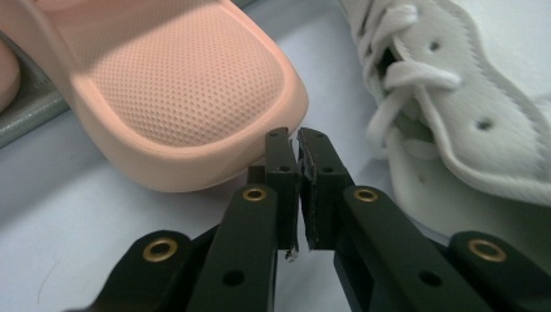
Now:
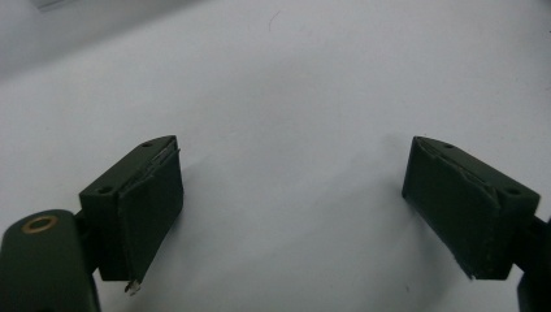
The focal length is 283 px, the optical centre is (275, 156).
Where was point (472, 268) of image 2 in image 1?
on the gripper
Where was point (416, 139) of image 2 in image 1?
on the gripper
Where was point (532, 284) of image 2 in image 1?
on the gripper
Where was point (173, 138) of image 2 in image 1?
on the gripper
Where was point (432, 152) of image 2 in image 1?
on the gripper
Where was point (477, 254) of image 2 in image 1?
on the gripper
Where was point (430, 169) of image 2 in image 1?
on the gripper
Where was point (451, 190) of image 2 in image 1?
on the gripper
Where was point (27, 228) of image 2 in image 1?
on the gripper
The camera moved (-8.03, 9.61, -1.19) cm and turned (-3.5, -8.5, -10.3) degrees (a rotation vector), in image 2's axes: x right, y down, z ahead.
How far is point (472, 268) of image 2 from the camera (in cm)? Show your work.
Same point in image 1: it moves with the camera, so can't triangulate
Estimated depth ≈ 6.7 cm
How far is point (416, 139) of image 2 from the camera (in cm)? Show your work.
Same point in image 1: it moves with the camera, so can't triangulate
Estimated depth ≈ 8.6 cm
